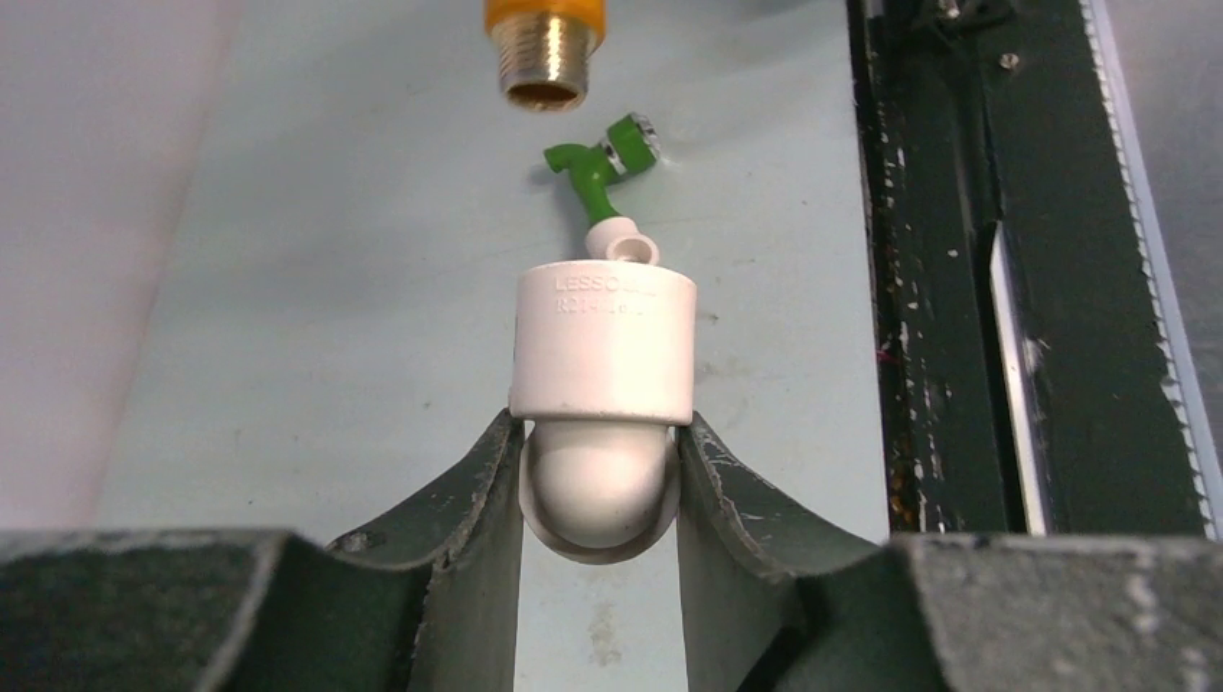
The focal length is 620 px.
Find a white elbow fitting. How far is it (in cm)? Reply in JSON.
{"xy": [605, 335], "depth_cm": 11.2}
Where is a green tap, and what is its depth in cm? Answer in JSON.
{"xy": [600, 165], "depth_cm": 44.4}
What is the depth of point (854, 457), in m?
0.351
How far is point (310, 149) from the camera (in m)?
0.632
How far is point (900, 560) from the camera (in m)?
0.039
